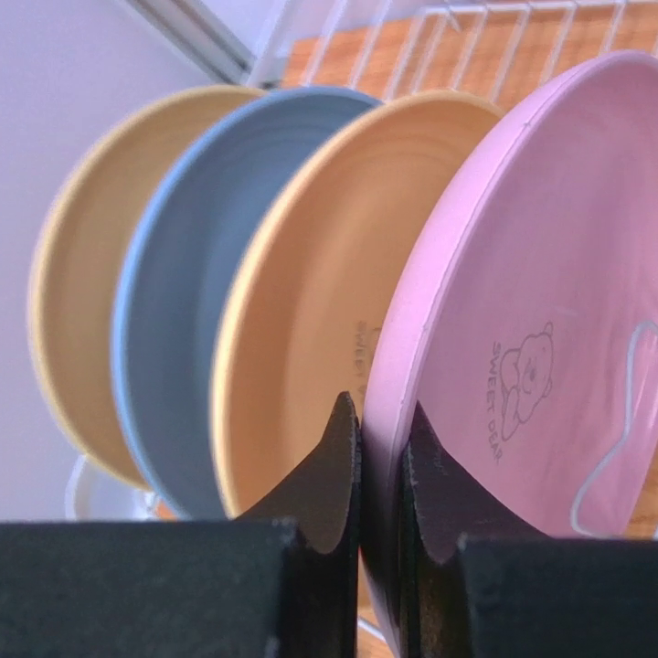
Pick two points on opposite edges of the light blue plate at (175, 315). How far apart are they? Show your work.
True size ≈ 13.7 cm
Edge pixels: (142, 472), (286, 90)
Size in the image = √((286 - 142)² + (472 - 90)²) = 408 px
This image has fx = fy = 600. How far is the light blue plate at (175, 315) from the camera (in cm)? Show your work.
Distance = focal length · true size / size in the image = 600 · 13.7 / 408 = 20.1 cm
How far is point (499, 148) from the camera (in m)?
0.116
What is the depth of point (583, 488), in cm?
21.3
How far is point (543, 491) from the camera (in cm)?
19.2
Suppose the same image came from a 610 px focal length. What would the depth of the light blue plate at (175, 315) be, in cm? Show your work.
Distance = focal length · true size / size in the image = 610 · 13.7 / 408 = 20.5 cm
